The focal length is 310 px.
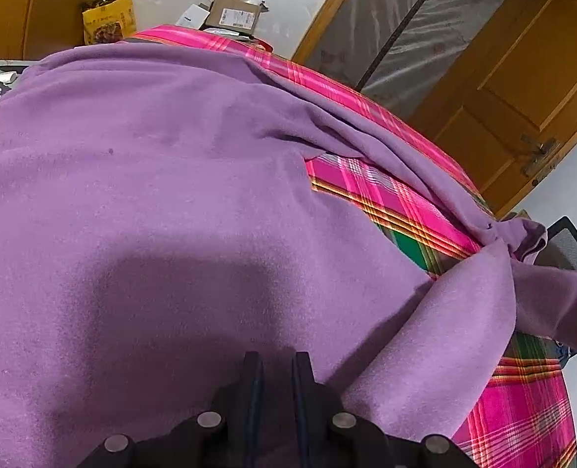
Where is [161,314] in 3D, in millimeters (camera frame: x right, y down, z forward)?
(-53, 32, 115)

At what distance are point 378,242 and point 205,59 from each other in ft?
0.869

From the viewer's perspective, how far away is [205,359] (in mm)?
112

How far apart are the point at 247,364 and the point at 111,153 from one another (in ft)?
0.474

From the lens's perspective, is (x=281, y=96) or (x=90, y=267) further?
(x=281, y=96)

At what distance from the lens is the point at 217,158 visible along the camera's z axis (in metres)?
0.194

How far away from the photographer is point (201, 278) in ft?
0.442

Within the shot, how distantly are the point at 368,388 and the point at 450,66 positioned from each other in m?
1.958

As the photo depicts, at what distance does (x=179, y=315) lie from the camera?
0.119m

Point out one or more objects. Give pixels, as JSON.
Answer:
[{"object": "sleeve", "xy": [550, 290]}, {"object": "pink plaid tablecloth", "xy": [525, 418]}]

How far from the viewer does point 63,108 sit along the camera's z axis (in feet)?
0.534

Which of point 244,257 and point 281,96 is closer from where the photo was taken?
point 244,257

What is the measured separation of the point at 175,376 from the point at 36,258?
8.2 centimetres

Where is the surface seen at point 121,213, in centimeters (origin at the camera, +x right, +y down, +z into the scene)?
(-8.3, -1.3, 13.5)

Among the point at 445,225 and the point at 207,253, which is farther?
the point at 445,225

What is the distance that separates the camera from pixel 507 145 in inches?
35.72

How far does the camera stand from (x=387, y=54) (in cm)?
142.7

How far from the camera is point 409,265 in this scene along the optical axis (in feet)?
0.705
